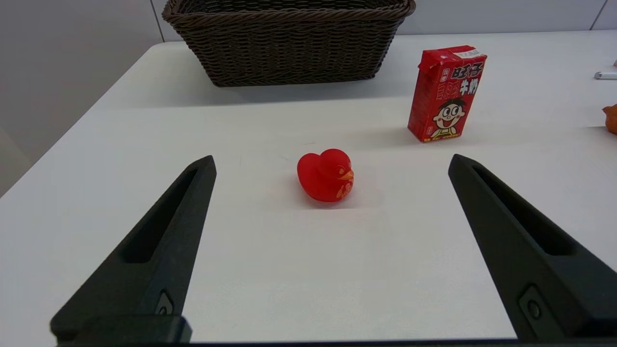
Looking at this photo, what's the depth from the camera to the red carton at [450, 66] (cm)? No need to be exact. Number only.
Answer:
27
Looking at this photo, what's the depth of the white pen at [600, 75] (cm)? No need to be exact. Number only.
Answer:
43
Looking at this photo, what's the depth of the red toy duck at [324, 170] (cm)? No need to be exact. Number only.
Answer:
24
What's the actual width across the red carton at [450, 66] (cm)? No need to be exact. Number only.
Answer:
6
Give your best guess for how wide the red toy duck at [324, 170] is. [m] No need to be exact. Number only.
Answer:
0.04
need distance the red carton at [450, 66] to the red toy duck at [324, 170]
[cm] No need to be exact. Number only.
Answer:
15
